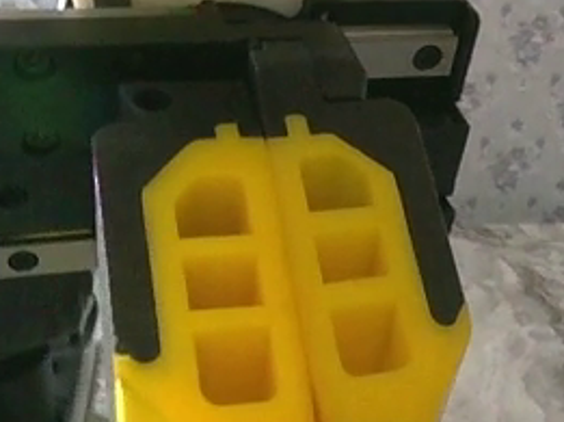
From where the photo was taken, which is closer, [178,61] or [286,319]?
[286,319]

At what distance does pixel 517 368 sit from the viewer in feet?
1.928

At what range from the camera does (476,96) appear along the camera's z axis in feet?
2.543

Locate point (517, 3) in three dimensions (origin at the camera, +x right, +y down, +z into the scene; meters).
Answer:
(0.210, -0.185, 0.736)

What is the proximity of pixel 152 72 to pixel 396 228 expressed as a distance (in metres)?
0.050

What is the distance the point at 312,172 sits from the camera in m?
0.132

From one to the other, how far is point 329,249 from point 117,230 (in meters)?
0.031

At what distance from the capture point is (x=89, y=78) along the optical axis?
0.463 ft

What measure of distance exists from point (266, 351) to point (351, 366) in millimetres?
14

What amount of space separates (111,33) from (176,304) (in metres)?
0.051

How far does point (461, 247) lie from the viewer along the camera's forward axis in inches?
28.84

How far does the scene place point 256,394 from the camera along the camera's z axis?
0.391ft

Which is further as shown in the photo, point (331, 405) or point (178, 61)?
point (178, 61)

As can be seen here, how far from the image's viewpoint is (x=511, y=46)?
755 mm

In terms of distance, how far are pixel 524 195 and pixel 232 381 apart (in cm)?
75.5

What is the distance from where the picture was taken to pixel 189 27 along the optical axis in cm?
14.7

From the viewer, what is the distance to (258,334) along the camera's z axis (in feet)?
0.379

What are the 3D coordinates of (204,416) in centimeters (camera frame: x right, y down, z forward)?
(-1.0, 2.6, 10.9)

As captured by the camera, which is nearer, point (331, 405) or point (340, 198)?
point (331, 405)

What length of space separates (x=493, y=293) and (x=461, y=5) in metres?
0.533

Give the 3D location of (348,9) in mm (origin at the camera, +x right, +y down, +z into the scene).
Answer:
(13, -39, 163)
